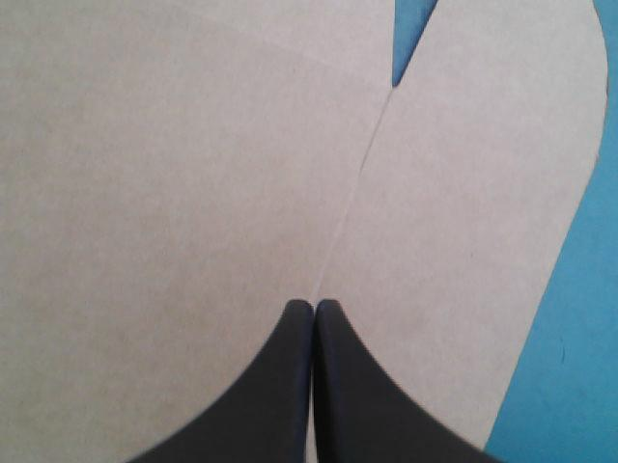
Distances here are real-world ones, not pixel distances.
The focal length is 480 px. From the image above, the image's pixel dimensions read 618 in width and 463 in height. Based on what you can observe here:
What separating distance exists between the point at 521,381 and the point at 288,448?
197 millimetres

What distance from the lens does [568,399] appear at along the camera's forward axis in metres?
0.223

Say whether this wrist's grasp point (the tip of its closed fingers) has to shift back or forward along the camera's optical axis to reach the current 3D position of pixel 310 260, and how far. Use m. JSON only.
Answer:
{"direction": "forward", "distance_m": 0.099}

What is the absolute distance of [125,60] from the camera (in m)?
0.218

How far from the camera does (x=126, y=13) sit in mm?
217

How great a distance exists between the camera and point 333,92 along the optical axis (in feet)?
0.729

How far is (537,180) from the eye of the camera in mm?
224

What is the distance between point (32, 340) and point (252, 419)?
187 mm

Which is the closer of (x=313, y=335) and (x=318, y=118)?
(x=313, y=335)

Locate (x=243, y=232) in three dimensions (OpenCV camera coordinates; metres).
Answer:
(-0.029, 0.011, 0.220)

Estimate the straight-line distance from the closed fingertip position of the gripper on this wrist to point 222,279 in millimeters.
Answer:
105

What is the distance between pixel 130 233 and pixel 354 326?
0.365 ft

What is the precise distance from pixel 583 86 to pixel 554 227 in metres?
0.067

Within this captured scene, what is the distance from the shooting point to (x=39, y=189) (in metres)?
0.217

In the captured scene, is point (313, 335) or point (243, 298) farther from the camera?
point (243, 298)

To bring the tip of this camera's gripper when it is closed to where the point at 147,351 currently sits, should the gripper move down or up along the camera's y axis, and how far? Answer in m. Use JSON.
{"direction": "down", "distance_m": 0.032}

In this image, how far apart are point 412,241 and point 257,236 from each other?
0.238 ft

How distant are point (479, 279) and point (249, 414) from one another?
17.6 cm

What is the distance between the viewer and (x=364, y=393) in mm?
78

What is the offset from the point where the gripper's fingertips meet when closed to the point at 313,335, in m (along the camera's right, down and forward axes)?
(0.000, -0.006, -0.023)

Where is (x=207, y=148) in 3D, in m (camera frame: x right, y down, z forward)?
(-0.046, -0.028, 0.220)

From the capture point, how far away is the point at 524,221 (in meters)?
0.223

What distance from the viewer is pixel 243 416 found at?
0.070 m

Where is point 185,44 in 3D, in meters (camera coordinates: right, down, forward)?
(-0.055, -0.075, 0.219)
